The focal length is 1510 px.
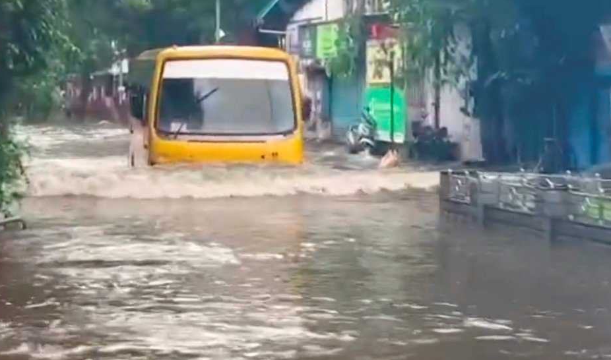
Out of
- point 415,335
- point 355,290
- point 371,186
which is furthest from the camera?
point 371,186

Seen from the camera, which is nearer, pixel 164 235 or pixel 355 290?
pixel 355 290

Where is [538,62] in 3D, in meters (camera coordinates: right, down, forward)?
(4.55, -2.30, 29.78)

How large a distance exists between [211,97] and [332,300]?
11.7 metres

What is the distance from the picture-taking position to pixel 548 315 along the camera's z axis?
11212mm

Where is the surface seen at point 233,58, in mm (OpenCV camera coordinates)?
(-1100, -1872, 23211)

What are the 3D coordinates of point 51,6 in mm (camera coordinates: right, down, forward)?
(-3370, -2301, 19968)

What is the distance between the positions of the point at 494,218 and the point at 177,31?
40140mm

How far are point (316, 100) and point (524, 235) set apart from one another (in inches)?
1326

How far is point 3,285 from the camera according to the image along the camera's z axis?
12.8m

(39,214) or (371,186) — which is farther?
(371,186)

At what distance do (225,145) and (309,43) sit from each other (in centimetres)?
2821

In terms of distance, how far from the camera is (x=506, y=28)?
29.0 m

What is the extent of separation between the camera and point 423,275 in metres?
13.6

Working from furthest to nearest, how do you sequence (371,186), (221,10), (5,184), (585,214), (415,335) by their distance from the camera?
(221,10) → (371,186) → (5,184) → (585,214) → (415,335)

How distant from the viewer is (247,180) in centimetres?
2288

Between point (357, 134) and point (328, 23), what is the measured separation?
25.7 ft

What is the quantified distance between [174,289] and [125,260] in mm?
2252

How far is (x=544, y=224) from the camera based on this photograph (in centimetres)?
1655

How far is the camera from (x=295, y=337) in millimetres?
10056

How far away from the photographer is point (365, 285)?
12.8 m

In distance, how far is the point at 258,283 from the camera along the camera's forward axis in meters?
12.8

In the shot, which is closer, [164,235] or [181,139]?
[164,235]
